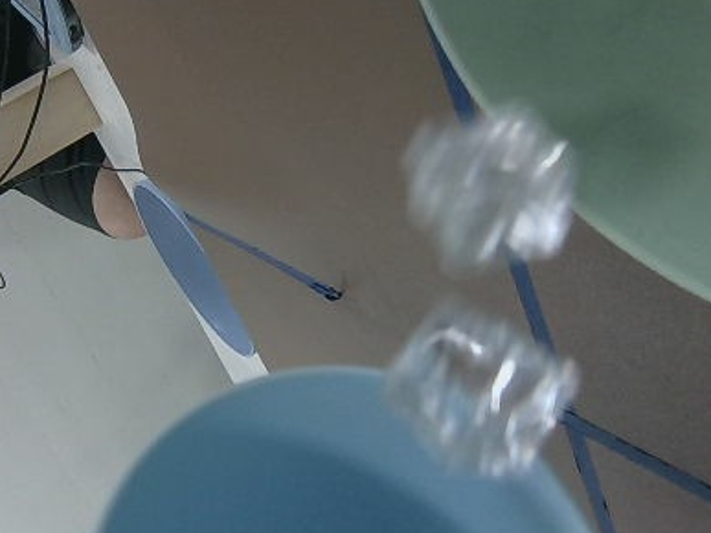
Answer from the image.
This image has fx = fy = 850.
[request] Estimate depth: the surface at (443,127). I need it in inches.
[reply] I'd say 11.8 inches.
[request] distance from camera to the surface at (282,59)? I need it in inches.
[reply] About 14.4 inches.
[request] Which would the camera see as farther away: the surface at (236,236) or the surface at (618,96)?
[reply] The surface at (236,236) is farther.
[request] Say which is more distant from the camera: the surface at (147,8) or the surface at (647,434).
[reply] The surface at (147,8) is farther.
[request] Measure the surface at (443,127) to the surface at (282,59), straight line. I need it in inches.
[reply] roughly 4.0 inches
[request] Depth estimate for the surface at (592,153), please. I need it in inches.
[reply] I'd say 6.6 inches.
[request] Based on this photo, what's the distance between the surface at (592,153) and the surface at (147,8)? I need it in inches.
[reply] Approximately 14.0 inches.
